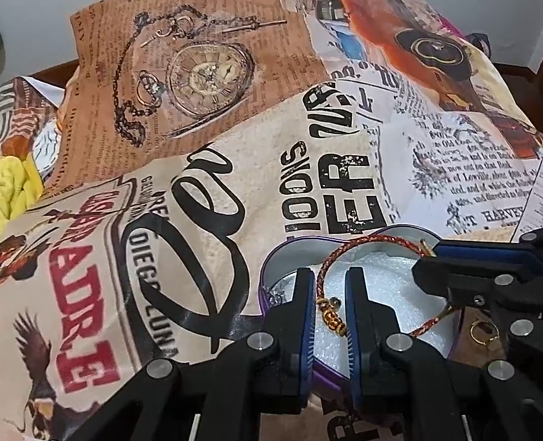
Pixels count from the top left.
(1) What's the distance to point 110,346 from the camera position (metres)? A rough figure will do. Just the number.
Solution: 0.16
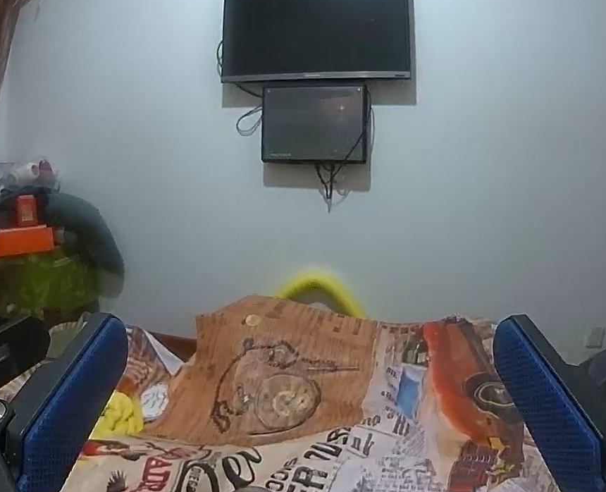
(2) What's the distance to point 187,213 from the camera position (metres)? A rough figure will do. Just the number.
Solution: 1.79
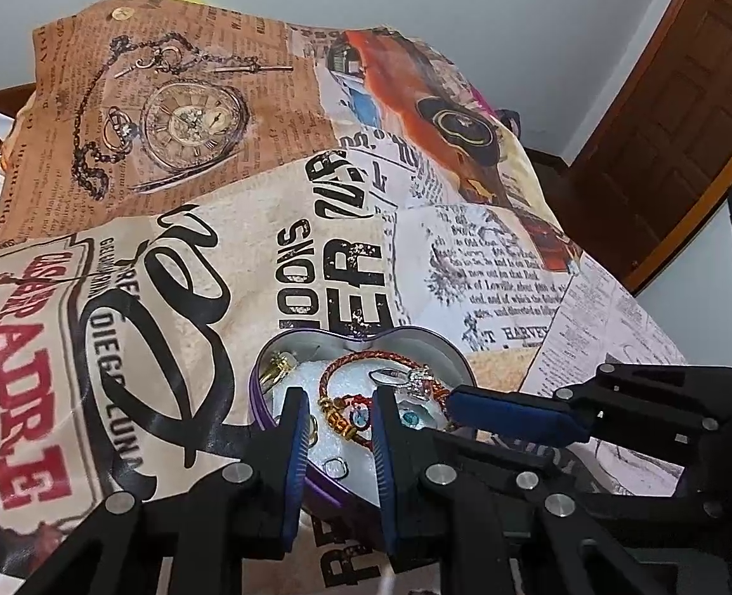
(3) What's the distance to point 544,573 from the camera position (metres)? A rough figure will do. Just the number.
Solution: 0.05
